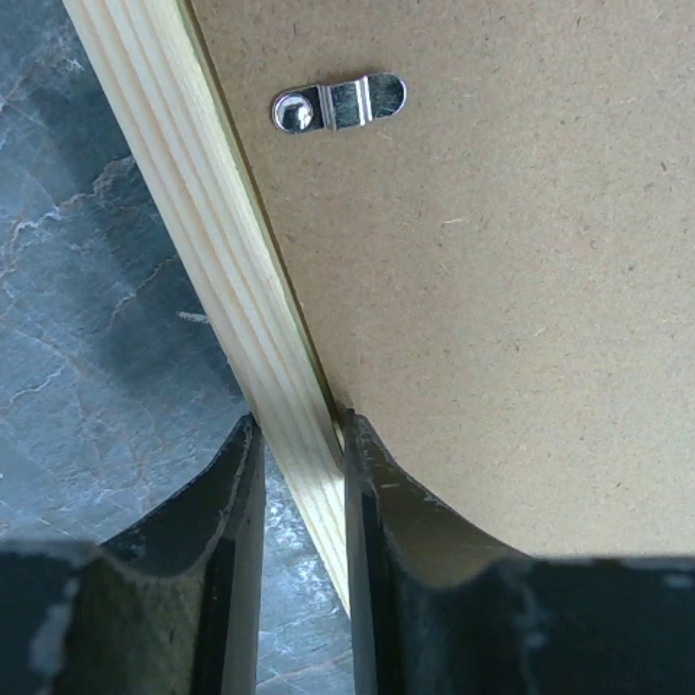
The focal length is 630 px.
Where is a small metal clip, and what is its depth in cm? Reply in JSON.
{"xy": [345, 104], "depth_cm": 11.9}
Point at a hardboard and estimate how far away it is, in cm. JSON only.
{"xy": [601, 246], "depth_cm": 14.3}
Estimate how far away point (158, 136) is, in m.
0.113
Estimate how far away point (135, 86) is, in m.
0.108
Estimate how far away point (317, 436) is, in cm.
15.3
